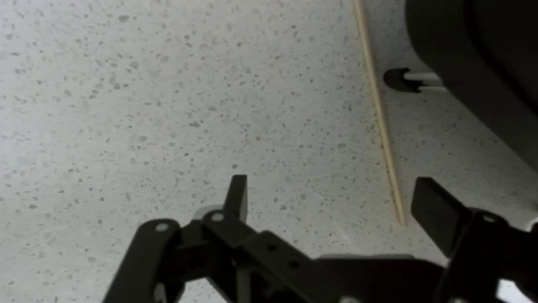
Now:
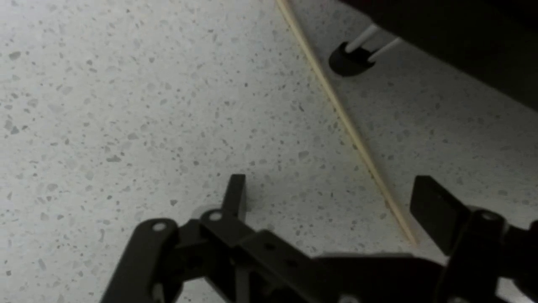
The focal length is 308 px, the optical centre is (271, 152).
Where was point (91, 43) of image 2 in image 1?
[191, 19]
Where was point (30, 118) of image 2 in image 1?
[131, 78]
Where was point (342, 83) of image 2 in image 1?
[387, 93]
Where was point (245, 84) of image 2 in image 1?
[311, 80]
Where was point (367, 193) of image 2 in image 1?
[380, 183]
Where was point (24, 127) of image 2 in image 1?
[125, 85]
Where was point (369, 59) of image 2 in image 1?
[418, 88]
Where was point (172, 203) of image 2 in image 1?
[234, 166]
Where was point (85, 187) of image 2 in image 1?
[168, 143]
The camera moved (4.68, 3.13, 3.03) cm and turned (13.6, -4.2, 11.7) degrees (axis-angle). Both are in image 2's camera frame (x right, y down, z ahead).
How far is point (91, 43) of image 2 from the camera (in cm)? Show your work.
Match in image 1: (191, 19)
Lens distortion: small
With the camera's turn undone = (191, 19) rotated by (-13.6, 4.2, -11.7) degrees = (203, 115)
Shift in x = 203 - 91 = 112 px
Pixels from centre = 203 - 271 = -68 px
Depth = (focal length × move right - pixels from centre × move ahead) / shift = (308 × 4.68 - (-68) × 3.03) / 112 = (1441.44 - (-206.04)) / 112 = 1647.48 / 112 = 14.7 cm
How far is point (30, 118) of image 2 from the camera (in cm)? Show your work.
Match in image 1: (131, 78)
Lens distortion: small
With the camera's turn undone = (131, 78) rotated by (-13.6, 4.2, -11.7) degrees = (155, 179)
Shift in x = 155 - 30 = 125 px
Pixels from centre = 155 - 271 = -116 px
Depth = (focal length × move right - pixels from centre × move ahead) / shift = (308 × 4.68 - (-116) × 3.03) / 125 = (1441.44 - (-351.48)) / 125 = 1792.92 / 125 = 14.3 cm
